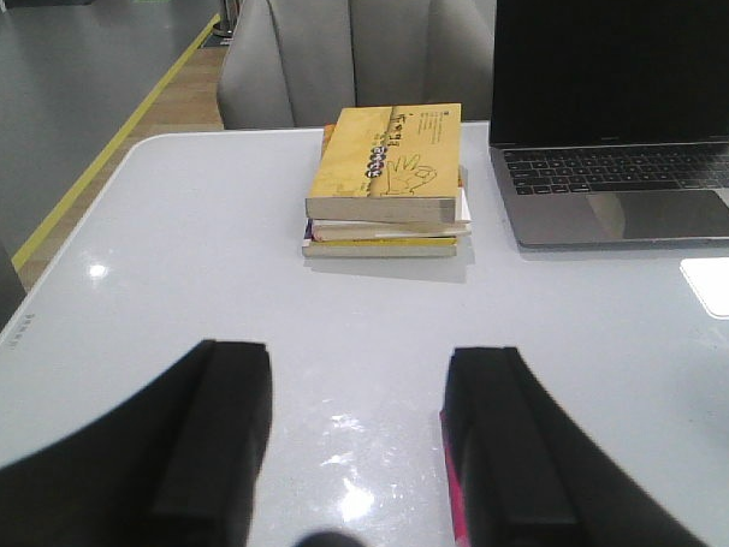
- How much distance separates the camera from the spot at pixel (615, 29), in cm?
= 66.4
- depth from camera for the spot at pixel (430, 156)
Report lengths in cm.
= 60.1
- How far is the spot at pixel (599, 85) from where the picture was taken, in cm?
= 69.6
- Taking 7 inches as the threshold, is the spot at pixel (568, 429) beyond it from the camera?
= No.
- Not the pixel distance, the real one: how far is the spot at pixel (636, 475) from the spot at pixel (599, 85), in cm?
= 47.4
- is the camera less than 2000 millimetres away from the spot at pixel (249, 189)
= Yes.
